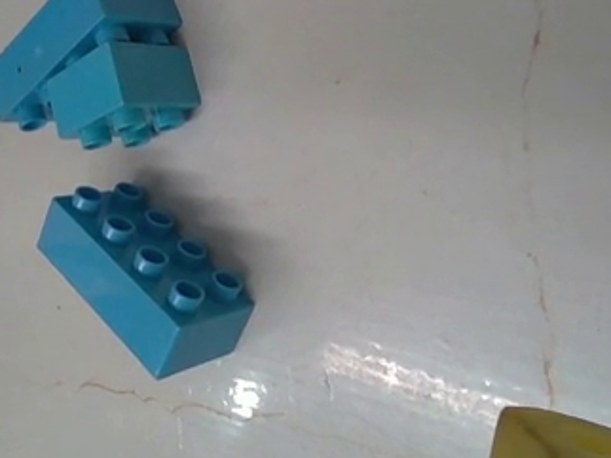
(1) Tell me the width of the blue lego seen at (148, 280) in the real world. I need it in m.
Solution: 0.034 metres.
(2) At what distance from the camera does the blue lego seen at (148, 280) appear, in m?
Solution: 0.209 metres.
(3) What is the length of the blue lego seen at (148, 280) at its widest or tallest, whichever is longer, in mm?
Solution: 65 millimetres.
